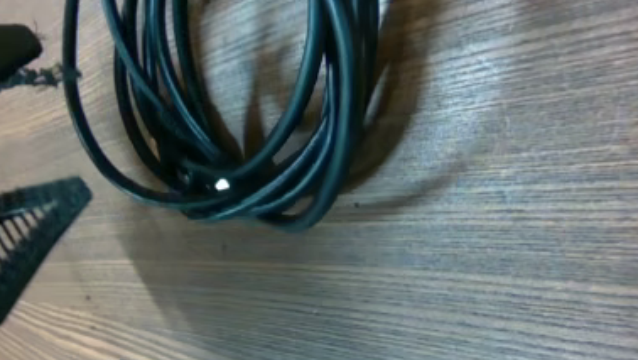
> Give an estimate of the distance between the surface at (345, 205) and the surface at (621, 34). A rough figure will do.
They're about 4 in apart.
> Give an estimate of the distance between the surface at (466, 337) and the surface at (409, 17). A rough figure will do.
They're about 4 in apart.
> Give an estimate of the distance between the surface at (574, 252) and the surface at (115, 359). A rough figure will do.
They're about 10 in apart.
